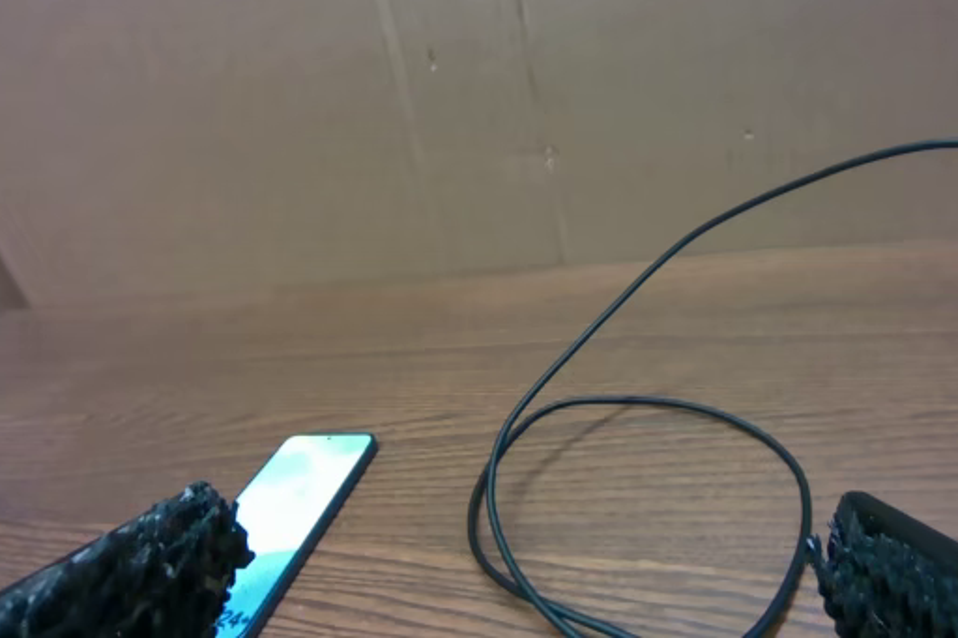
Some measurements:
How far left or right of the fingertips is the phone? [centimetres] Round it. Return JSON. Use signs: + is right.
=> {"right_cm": -16}
